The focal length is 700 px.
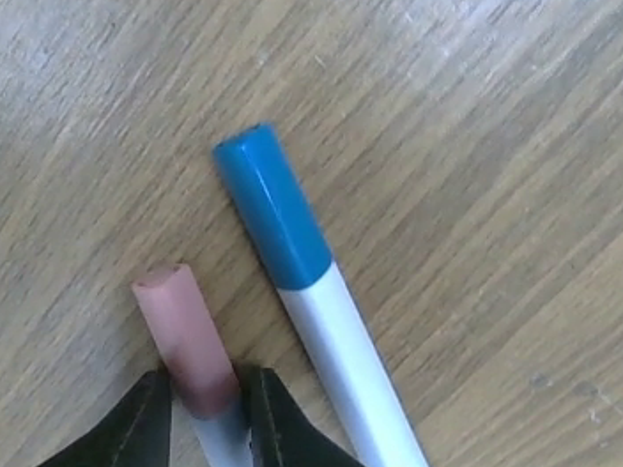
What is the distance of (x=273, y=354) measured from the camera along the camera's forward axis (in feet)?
0.483

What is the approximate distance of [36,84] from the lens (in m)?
0.128

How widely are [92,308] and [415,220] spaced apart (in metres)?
0.068

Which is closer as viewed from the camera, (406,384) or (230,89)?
(230,89)

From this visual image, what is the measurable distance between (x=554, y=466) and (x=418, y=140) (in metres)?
0.082

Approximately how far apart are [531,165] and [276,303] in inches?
2.22

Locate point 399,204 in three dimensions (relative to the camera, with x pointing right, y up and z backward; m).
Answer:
(0.017, 0.005, -0.140)

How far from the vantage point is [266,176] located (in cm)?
12.7

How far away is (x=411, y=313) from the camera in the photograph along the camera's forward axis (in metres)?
0.147

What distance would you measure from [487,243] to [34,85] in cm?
9.3

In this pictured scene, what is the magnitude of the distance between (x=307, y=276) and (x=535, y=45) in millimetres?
59

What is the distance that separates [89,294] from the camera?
0.141 meters

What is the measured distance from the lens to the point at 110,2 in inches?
4.94

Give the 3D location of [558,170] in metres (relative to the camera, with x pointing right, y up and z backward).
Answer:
(0.047, 0.012, -0.140)

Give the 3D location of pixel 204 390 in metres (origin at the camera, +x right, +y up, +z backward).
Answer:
(-0.022, -0.032, -0.139)

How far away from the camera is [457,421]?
15.5cm

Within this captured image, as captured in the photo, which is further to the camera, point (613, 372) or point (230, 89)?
point (613, 372)

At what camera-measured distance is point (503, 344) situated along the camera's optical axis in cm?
15.0

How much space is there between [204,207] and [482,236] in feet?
0.182

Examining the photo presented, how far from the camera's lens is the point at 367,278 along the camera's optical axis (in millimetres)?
144
